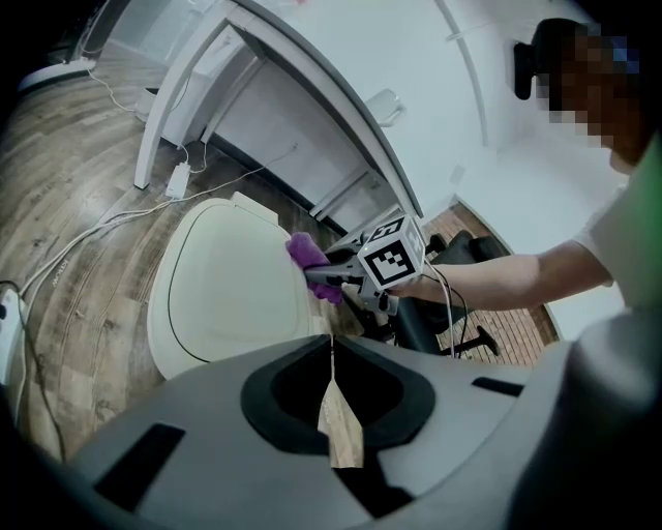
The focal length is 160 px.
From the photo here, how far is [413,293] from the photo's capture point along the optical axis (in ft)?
0.799

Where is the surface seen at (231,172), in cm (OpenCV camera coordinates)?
(-68.9, -60.2, 89.5)

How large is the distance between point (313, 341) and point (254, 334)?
101 mm

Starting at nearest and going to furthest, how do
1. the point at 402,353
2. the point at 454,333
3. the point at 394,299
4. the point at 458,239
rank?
the point at 402,353 < the point at 394,299 < the point at 458,239 < the point at 454,333

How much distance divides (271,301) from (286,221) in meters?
1.017

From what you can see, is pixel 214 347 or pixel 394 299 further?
pixel 394 299

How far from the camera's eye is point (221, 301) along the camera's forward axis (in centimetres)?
14.7

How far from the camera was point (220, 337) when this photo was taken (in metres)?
0.126

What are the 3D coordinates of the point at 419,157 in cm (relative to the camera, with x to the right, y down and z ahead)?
(84.4, -97.6, 123.7)

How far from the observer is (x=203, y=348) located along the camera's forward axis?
0.108 meters

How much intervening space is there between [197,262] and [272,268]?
107 mm

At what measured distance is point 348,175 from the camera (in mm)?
1328

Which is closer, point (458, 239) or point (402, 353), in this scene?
point (402, 353)

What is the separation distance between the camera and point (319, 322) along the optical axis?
817mm

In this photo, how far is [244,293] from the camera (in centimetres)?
17.4

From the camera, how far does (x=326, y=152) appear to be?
1126mm

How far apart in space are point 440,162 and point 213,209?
6.374 feet

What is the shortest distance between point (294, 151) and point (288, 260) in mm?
1183

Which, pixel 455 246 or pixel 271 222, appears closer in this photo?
pixel 271 222

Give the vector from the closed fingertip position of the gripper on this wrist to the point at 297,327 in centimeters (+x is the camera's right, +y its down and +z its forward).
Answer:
(-5.5, 4.1, 9.6)

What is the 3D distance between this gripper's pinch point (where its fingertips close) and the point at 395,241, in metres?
0.122

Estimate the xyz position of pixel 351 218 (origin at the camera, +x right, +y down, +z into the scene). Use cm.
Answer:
(22.3, -45.7, 172.0)

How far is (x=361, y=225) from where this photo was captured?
3.673ft

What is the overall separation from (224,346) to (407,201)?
853 millimetres

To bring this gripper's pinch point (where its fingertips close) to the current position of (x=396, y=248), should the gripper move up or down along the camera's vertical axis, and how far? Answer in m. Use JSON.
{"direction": "up", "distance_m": 0.066}

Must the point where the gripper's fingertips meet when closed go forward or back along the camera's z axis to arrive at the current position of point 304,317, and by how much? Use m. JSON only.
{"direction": "forward", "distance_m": 0.118}

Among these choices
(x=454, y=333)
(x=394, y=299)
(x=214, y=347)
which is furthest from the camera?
(x=454, y=333)
